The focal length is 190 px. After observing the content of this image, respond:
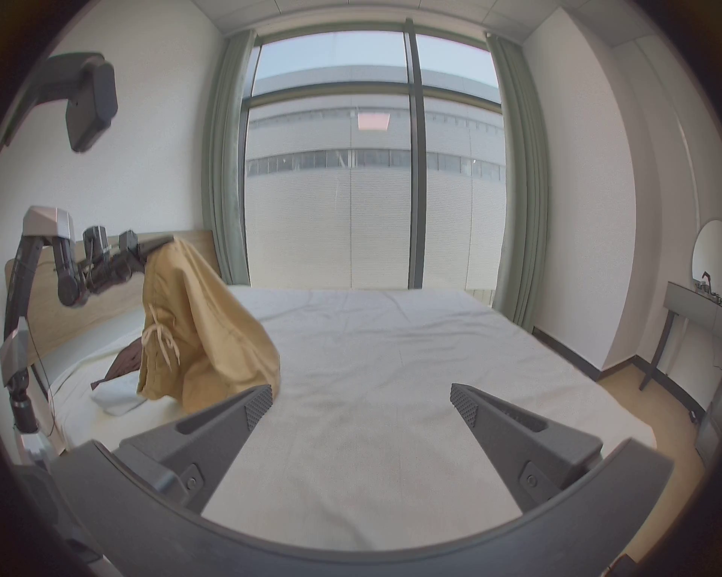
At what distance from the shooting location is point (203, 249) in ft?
3.99

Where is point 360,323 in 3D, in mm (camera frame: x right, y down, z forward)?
(1, 152, 849)

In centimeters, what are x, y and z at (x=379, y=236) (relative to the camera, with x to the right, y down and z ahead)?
(15.4, -41.3, 150.2)

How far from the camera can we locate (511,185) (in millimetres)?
1127

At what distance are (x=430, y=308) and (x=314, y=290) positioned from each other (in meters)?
0.79

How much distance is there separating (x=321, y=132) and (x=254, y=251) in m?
1.13

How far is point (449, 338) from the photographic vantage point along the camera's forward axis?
71.5 centimetres

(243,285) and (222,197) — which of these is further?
(243,285)

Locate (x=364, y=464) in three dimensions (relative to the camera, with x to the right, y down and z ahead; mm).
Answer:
(7, 312, 274)

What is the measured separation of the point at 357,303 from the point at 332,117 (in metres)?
1.49

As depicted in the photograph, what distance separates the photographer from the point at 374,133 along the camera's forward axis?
50.53 inches

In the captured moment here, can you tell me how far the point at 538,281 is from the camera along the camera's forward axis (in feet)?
4.04

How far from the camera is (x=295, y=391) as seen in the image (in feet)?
1.49

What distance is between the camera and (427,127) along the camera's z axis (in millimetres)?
1194

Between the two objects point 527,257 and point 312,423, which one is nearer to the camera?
point 312,423

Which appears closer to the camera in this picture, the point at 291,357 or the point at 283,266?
the point at 291,357

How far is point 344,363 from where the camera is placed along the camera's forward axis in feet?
1.90

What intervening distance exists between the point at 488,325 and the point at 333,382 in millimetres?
743

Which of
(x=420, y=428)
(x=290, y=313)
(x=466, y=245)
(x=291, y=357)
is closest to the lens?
(x=420, y=428)

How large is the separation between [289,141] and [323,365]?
1683 mm

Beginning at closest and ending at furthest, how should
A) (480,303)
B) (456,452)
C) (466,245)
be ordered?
(456,452) → (480,303) → (466,245)

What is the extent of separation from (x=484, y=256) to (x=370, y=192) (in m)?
1.04

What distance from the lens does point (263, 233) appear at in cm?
148.6
